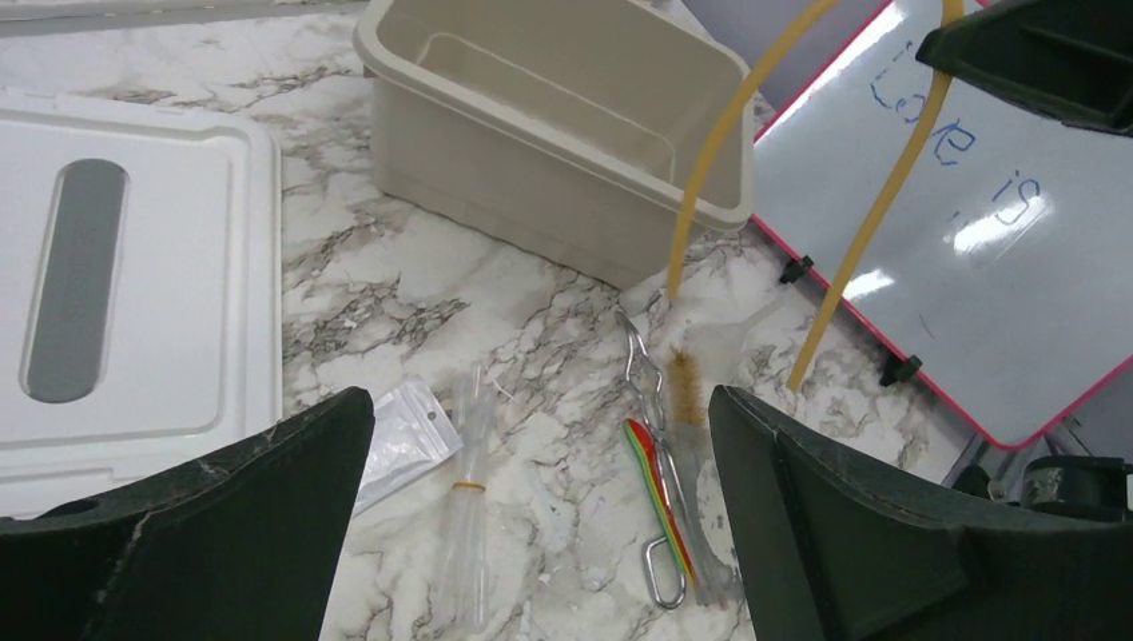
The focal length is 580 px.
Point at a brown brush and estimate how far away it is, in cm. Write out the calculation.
Pixel: (686, 399)
Opposite edges: (680, 349), (689, 425)
Span in pixels = √((689 − 680)² + (425 − 349)²) = 77 px
True span ≈ 6.7 cm
Distance = focal length × true span ÷ span in pixels = 580 × 6.7 ÷ 77 = 50.5 cm
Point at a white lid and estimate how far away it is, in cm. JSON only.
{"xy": [139, 186], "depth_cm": 38.5}
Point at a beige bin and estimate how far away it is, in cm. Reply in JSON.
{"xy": [552, 99], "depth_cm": 56.4}
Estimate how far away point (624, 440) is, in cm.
45.9
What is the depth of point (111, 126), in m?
0.397
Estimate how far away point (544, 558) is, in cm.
39.2
